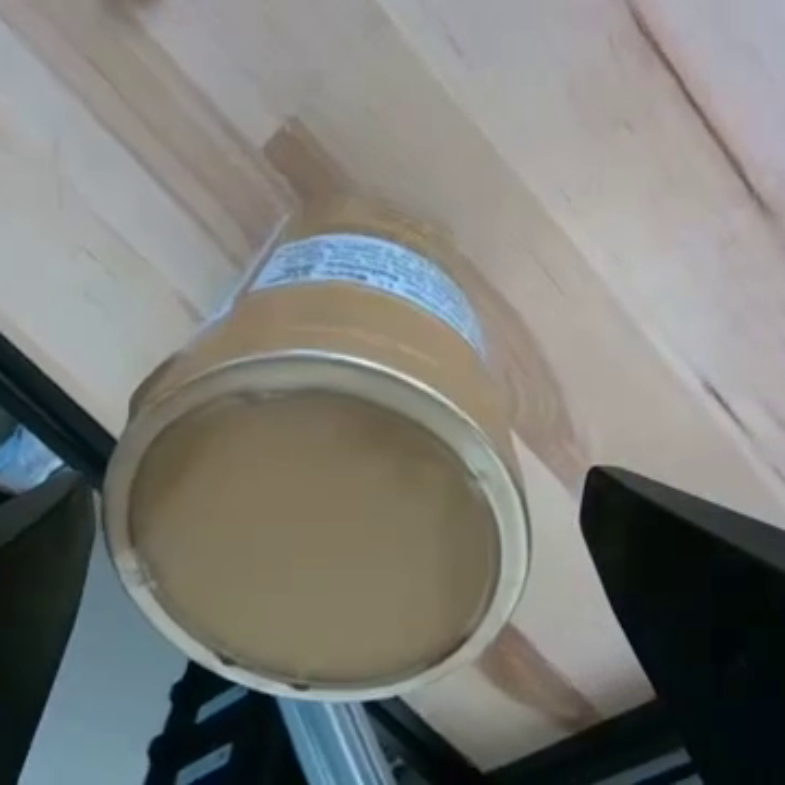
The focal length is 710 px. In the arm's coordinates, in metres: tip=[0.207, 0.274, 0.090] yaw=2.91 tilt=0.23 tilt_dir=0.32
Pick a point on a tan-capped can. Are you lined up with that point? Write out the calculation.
Tan-capped can: at (319, 526)
Going straight down, the gripper lands at: (356, 507)
Gap right in the picture ≈ -0.005 m
Gap up in the picture ≈ 0.006 m, after correcting for the viewing angle (in raw pixels, the point is below the landing spot)
Picture right, in the arm's axes = (cos(yaw), sin(yaw)) = (cos(2.91), sin(2.91)) = (-0.973, 0.230)
Picture up, in the arm's axes = (-sin(yaw), cos(yaw)) = (-0.230, -0.973)
Move = gap right · picture right + gap up · picture up = -0.005 · (-0.973, 0.230) + 0.006 · (-0.230, -0.973) = (0.003, -0.007) m
Goal = tip + move = (0.207, 0.274) + (0.003, -0.007) = (0.210, 0.267) m
Distance to move = √(0.003² + (-0.007)²) = 0.008 m
Lined up (within 0.02 m)? 0.008 < 0.02, so yes
